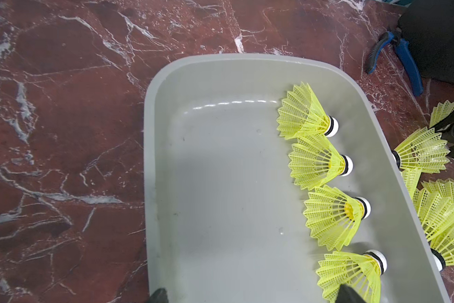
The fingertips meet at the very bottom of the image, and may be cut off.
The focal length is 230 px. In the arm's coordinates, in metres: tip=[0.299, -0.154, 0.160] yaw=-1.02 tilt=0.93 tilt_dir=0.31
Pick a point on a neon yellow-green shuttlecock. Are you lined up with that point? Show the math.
Neon yellow-green shuttlecock: at (422, 152)
Going straight down, the gripper lands at: (207, 285)
Error right in the picture ≈ 0.270 m
Error up in the picture ≈ 0.151 m
Picture right, in the arm's axes = (cos(yaw), sin(yaw)) = (cos(-1.02), sin(-1.02)) = (0.523, -0.852)
Picture up, in the arm's axes = (-sin(yaw), cos(yaw)) = (0.852, 0.523)
Move = error right × picture right + error up × picture up = 0.270 × (0.523, -0.852) + 0.151 × (0.852, 0.523) = (0.270, -0.151) m
Target = tip + move = (0.299, -0.154) + (0.270, -0.151) = (0.569, -0.305) m
Distance to move = √(0.270² + (-0.151)²) = 0.309 m
Lined up (within 0.02 m)? 0.309 ≥ 0.02, so no
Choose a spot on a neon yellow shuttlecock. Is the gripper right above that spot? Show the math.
Neon yellow shuttlecock: at (303, 120)
Going straight down, the gripper lands at: (207, 285)
Error right in the picture ≈ 0.095 m
Error up in the picture ≈ 0.167 m
Picture right, in the arm's axes = (cos(yaw), sin(yaw)) = (cos(-1.02), sin(-1.02)) = (0.523, -0.852)
Picture up, in the arm's axes = (-sin(yaw), cos(yaw)) = (0.852, 0.523)
Move = error right × picture right + error up × picture up = 0.095 × (0.523, -0.852) + 0.167 × (0.852, 0.523) = (0.192, 0.006) m
Target = tip + move = (0.299, -0.154) + (0.192, 0.006) = (0.491, -0.148) m
Distance to move = √(0.192² + 0.006²) = 0.192 m
Lined up (within 0.02 m)? 0.192 ≥ 0.02, so no
